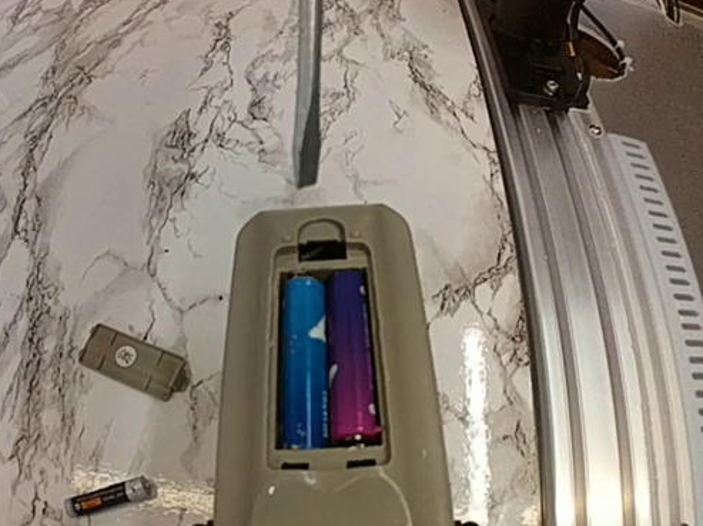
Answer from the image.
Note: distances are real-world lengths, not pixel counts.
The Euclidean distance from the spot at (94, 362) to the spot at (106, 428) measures 35 mm.
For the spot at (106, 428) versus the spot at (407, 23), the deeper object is the spot at (407, 23).
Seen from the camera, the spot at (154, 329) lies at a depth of 229 mm.
